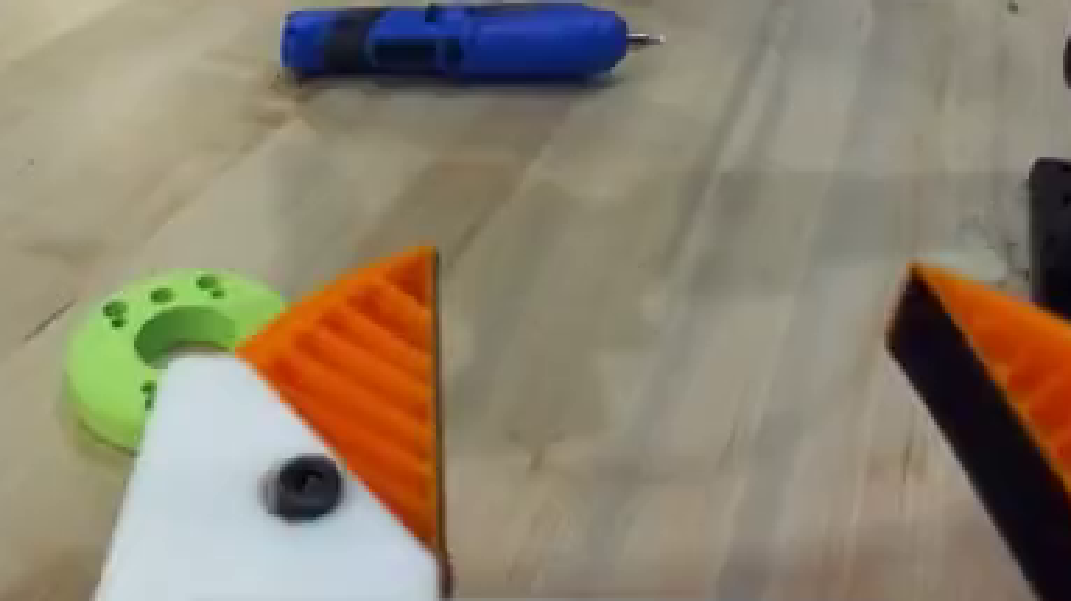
Operator: how wide would u say the blue screwdriver at <471, 43> is
[cm] Return JSON.
Robot: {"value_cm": 4.3}
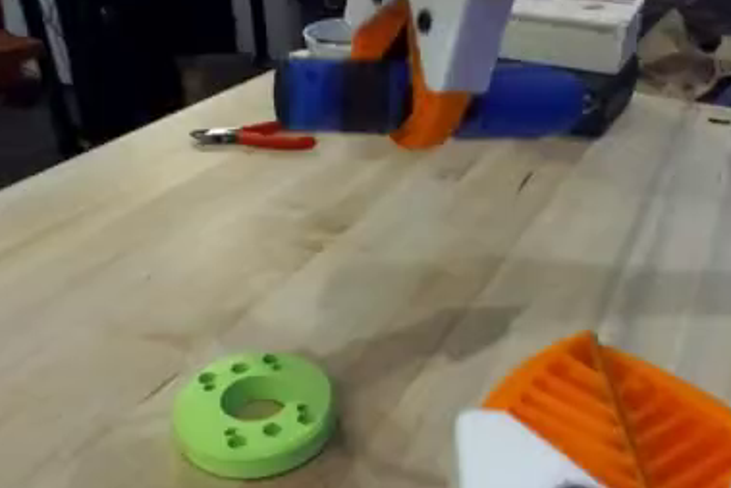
Operator: how wide would u say the green disc at <255, 417> is
[cm] Return JSON.
Robot: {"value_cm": 8.6}
